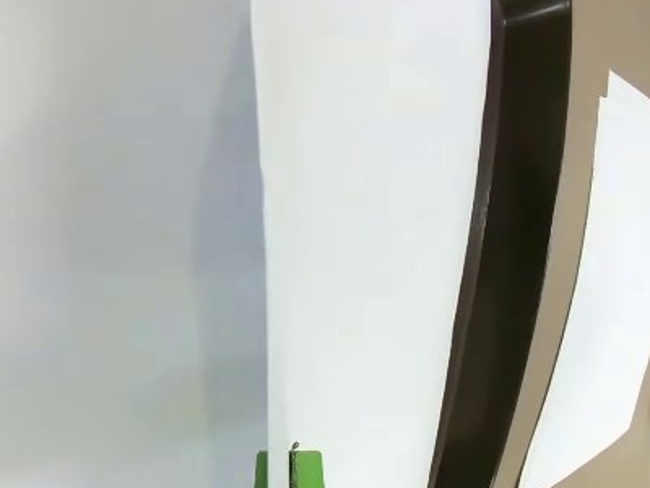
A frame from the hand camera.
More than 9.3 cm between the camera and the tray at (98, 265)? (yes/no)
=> Yes.
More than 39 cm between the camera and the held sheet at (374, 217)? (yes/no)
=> No.
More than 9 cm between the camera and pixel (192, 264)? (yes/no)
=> Yes.
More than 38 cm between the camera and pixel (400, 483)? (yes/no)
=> No.
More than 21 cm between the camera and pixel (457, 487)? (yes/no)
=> Yes.
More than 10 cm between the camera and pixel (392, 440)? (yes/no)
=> Yes.
